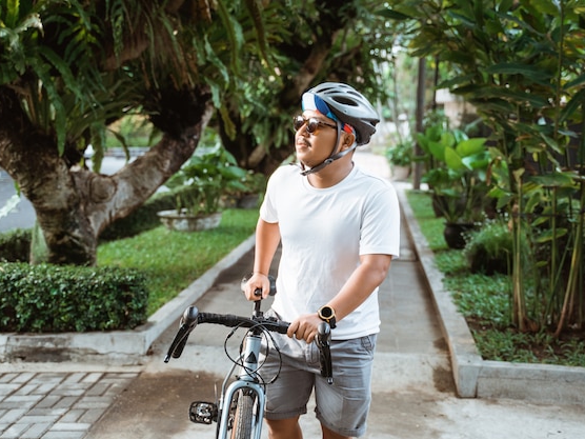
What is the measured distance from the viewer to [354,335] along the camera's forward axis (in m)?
2.86

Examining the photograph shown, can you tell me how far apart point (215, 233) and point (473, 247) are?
5114 mm

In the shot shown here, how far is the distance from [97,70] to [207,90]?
68.0 inches

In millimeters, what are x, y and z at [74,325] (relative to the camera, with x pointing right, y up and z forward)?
(-1645, -801, 5701)

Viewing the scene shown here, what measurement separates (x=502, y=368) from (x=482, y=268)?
3687mm

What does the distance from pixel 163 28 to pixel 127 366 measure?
286 cm

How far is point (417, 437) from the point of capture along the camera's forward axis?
4400 millimetres

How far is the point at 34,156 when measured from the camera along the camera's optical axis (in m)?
6.61

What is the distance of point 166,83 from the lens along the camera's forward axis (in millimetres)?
7663

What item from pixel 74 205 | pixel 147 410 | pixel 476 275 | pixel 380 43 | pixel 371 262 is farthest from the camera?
pixel 380 43

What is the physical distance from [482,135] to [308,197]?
14277 millimetres

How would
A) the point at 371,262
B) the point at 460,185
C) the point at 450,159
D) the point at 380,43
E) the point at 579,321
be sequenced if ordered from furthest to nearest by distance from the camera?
the point at 380,43 → the point at 460,185 → the point at 450,159 → the point at 579,321 → the point at 371,262

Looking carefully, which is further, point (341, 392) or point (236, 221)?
point (236, 221)

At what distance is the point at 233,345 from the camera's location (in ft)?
19.4

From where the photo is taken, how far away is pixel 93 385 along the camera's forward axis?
17.0 ft

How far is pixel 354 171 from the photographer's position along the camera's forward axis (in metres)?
2.88

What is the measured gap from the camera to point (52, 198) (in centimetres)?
677

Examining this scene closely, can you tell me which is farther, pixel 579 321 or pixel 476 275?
pixel 476 275

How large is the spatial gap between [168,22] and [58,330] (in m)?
2.63

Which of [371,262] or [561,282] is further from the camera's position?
[561,282]

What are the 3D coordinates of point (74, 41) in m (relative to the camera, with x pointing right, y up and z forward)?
(-1.80, 1.47, 6.23)

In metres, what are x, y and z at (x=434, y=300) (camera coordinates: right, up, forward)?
(1.46, -0.83, 7.75)

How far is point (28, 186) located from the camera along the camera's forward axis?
6617mm
